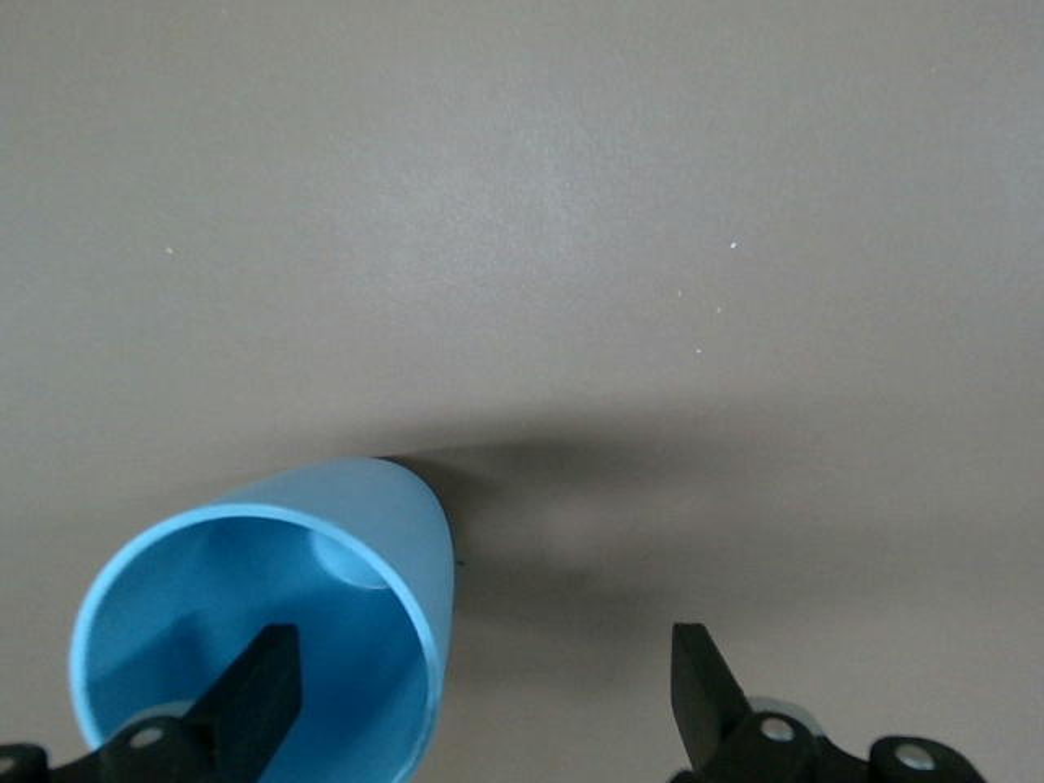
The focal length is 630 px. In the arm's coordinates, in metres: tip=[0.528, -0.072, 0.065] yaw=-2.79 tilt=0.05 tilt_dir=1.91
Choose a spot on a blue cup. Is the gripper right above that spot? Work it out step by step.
Blue cup: pixel (160, 640)
Where the gripper would land: (496, 565)
Offset right in the picture ≈ -0.079 m
Offset up in the picture ≈ 0.006 m, after correcting for the viewing angle (in raw pixels, the point is below the landing spot)
Picture right, in the arm's axes = (cos(yaw), sin(yaw)) = (cos(-2.79), sin(-2.79)) = (-0.939, -0.344)
Picture up, in the arm's axes = (-sin(yaw), cos(yaw)) = (0.344, -0.939)
Move = offset right × picture right + offset up × picture up = -0.079 × (-0.939, -0.344) + 0.006 × (0.344, -0.939) = (0.076, 0.022) m
New position = tip + move = (0.528, -0.072) + (0.076, 0.022) = (0.604, -0.050) m
Distance to move = √(0.076² + 0.022²) = 0.079 m
Lined up (within 0.02 m)? 0.079 ≥ 0.02, so no
